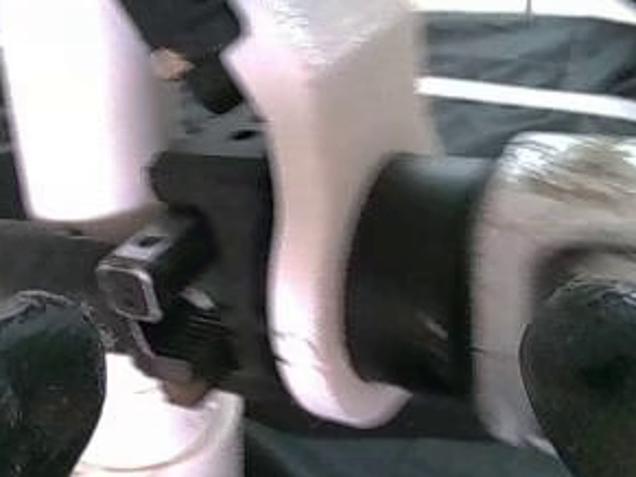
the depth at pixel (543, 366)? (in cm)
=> That's 9.9 cm.
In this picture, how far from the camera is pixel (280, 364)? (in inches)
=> It's roughly 6.5 in from the lens.
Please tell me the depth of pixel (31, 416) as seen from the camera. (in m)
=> Roughly 0.080 m.
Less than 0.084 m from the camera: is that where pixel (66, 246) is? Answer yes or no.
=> No
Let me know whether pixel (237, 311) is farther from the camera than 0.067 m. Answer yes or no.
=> Yes
